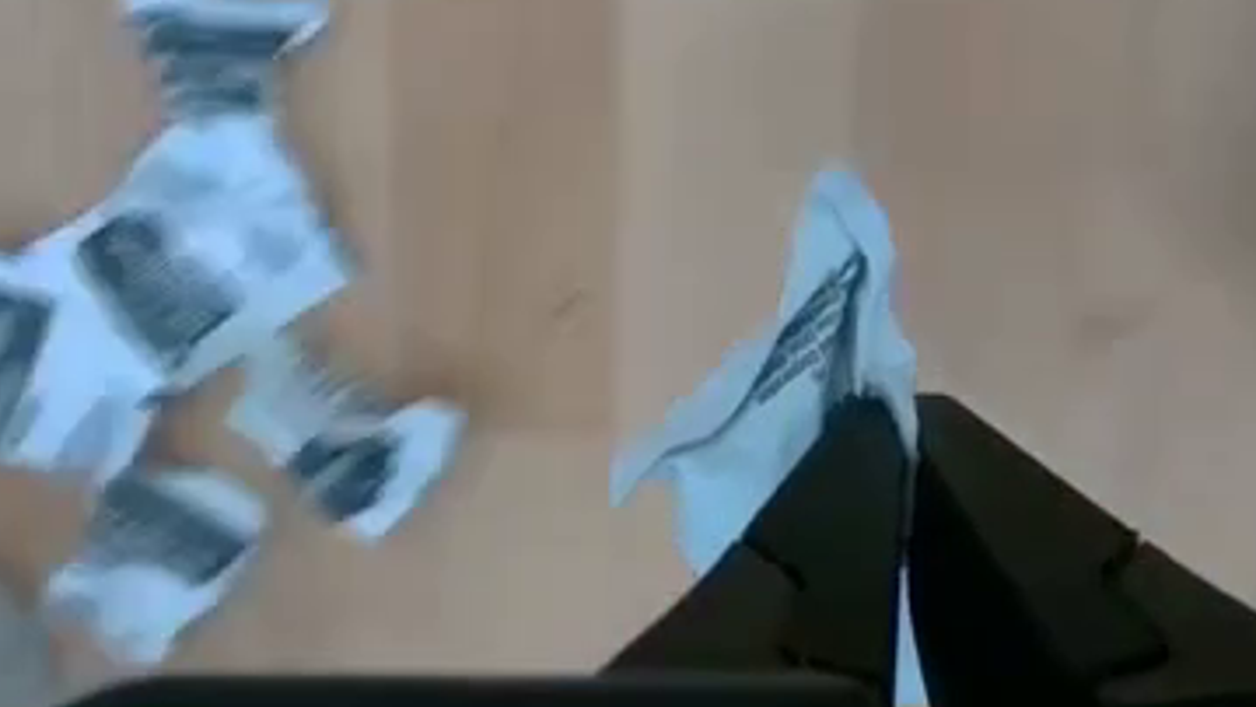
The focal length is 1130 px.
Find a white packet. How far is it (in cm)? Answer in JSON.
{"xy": [166, 551], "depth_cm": 24.9}
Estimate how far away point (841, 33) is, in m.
0.213
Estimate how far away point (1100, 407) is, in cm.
22.7
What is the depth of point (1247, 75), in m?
0.209
